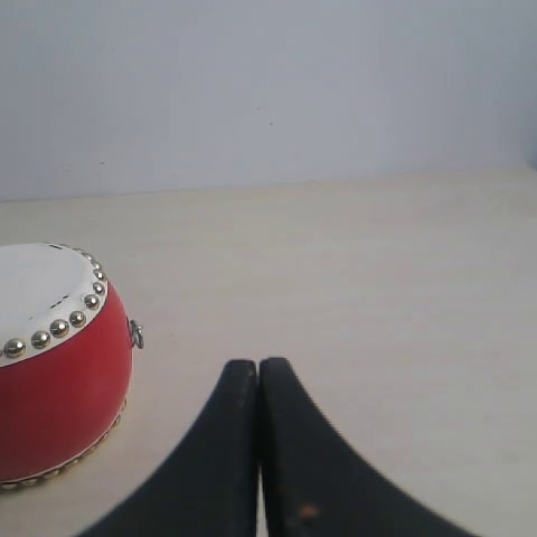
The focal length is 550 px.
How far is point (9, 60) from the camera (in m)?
0.607
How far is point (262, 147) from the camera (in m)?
0.685
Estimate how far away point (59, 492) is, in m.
0.327
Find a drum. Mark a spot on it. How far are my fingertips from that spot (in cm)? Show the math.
Where the fingertips would meet: at (255, 400), depth ≈ 12.0 cm
Drum: at (16, 336), depth ≈ 28.8 cm
Forward = object depth − fingertip depth = 28.8 − 12.0 = 16.8 cm
Right of the fingertips ≈ -12.2 cm
Down from the fingertips ≈ 1.3 cm
Straight-line distance = √(forward² + right² + down²) = √(16.8² + (-12.2)² + 1.3²) = 20.8 cm
